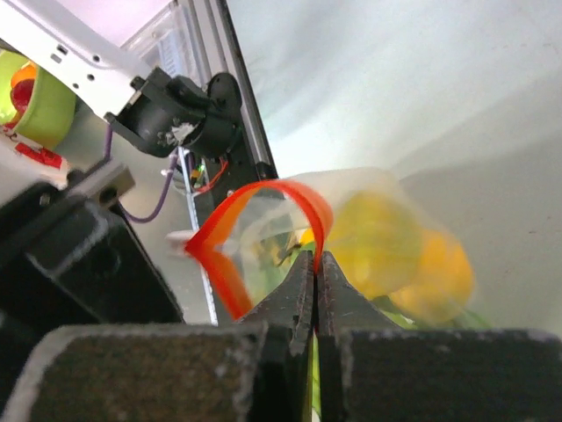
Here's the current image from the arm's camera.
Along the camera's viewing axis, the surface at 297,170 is 45 cm out.
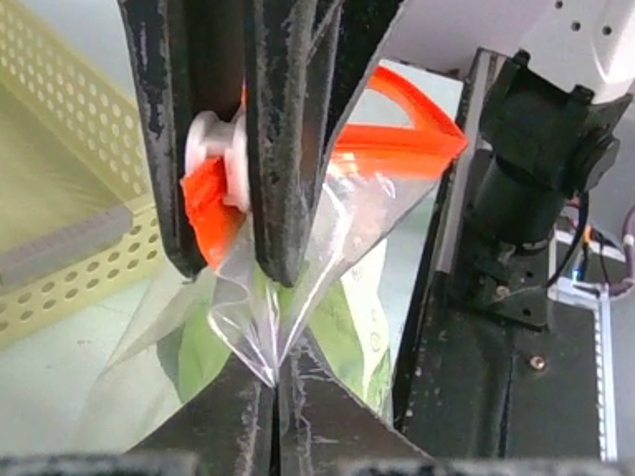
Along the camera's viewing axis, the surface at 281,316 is 11 cm out.
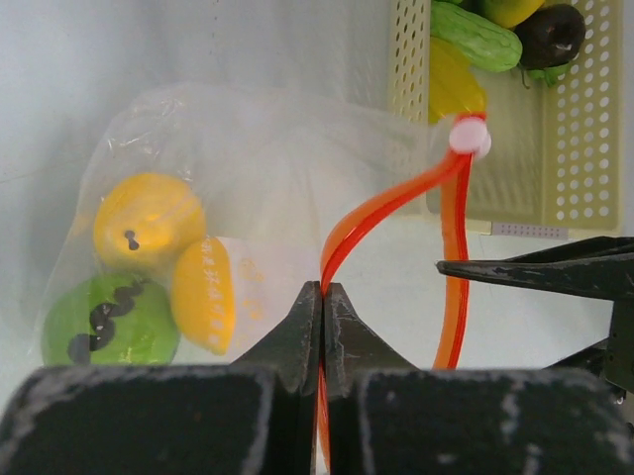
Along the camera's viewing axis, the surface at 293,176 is 37 cm out.
